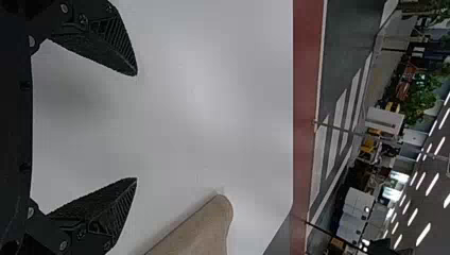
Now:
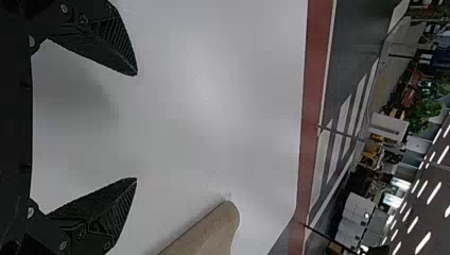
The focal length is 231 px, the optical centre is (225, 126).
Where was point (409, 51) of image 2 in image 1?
[401, 44]
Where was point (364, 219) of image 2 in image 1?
[364, 213]
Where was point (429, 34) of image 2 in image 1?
[420, 27]
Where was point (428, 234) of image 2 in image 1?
[428, 225]
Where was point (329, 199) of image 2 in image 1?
[329, 194]
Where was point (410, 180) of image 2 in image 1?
[408, 172]
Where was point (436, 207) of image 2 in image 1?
[435, 198]
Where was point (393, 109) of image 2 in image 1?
[388, 103]
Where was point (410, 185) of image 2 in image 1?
[408, 177]
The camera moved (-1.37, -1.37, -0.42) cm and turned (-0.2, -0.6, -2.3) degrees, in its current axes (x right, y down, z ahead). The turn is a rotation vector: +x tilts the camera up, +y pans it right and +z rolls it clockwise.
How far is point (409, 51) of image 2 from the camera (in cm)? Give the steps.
Match in image 1: (401, 44)
Lens distortion: small
With the camera's turn undone = (401, 44) rotated by (0.2, 0.6, 2.3) degrees = (408, 50)
Parallax in x = 408 - 409 = -1 px, too small to triangulate
Estimated depth ≈ 672.6 cm
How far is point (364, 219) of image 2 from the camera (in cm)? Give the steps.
Match in image 1: (364, 213)
Lens distortion: small
With the camera's turn undone = (364, 213) rotated by (0.2, 0.6, 2.3) degrees = (364, 218)
Parallax in y = 218 - 219 = -1 px, too small to triangulate
Estimated depth ≈ 687.5 cm
